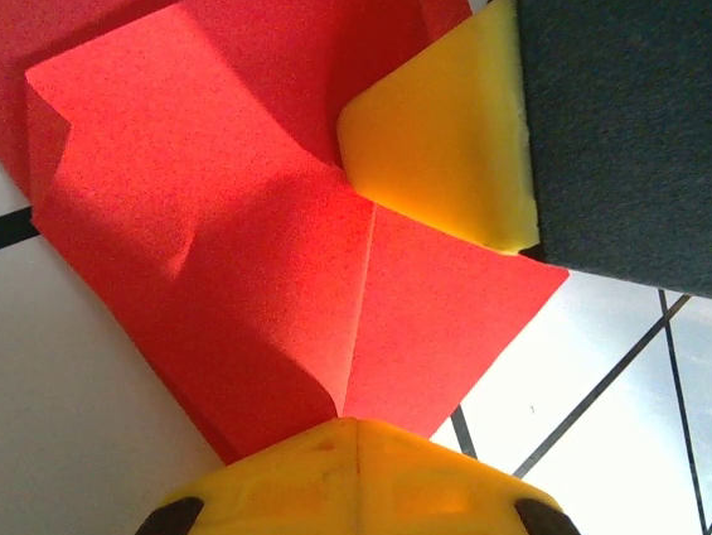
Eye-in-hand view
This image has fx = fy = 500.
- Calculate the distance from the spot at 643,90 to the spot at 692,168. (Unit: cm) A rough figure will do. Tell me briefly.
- Around 1 cm.
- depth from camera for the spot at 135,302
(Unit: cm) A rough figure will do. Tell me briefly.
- Roughly 7 cm.
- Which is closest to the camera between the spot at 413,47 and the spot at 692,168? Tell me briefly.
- The closer one is the spot at 692,168.
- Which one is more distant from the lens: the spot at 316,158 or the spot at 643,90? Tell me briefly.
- I think the spot at 316,158.
